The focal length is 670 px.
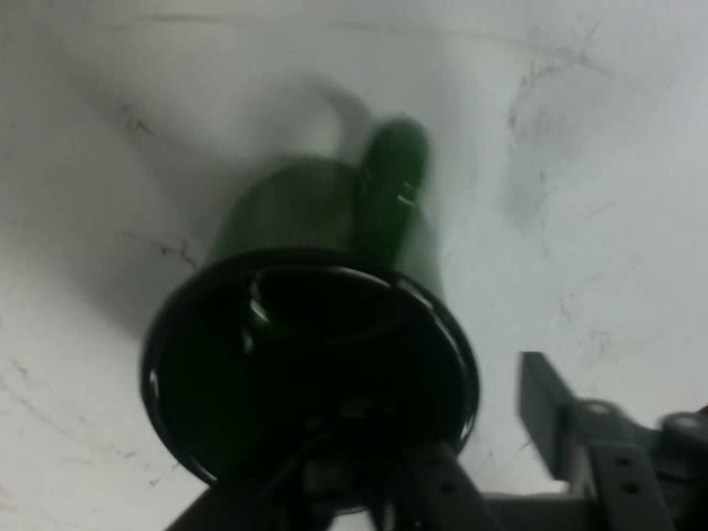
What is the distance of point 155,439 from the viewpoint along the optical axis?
29.6 cm

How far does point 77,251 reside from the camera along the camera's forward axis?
0.246 m

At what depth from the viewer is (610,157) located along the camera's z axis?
0.223m

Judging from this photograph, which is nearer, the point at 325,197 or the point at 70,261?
the point at 325,197

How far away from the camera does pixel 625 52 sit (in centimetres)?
20.6

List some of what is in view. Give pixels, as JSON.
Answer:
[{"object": "mug", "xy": [316, 365]}]

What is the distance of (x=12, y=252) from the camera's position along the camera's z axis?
24.7cm

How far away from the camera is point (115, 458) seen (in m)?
0.301

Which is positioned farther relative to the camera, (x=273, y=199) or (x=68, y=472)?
(x=68, y=472)

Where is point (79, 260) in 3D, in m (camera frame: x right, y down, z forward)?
(-0.101, -0.002, 0.248)

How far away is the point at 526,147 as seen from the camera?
0.728 feet

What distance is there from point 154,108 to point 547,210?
0.136 meters

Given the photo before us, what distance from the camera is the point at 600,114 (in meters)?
0.216

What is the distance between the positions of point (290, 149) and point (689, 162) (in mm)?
132

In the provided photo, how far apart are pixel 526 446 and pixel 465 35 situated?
0.583 ft

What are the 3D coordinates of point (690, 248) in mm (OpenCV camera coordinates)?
(119, -6, 240)

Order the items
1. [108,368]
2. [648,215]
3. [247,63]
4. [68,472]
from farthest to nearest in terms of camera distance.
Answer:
1. [68,472]
2. [108,368]
3. [648,215]
4. [247,63]

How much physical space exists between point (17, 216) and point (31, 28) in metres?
0.068
